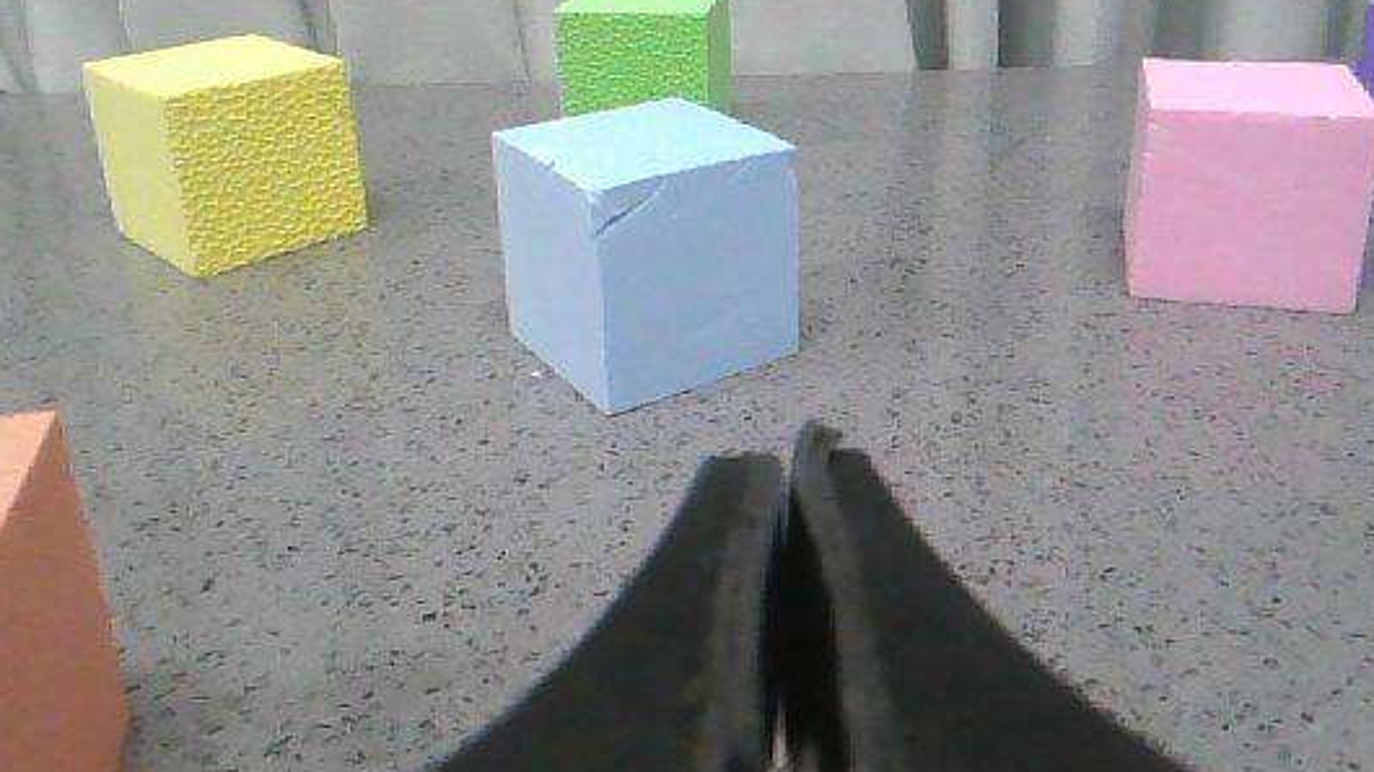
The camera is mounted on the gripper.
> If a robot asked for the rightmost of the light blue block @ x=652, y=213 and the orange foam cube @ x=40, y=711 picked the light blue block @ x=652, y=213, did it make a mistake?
no
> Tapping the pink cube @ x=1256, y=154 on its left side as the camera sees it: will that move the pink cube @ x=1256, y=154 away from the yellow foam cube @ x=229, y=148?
yes
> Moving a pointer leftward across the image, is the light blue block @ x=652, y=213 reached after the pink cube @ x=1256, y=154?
yes
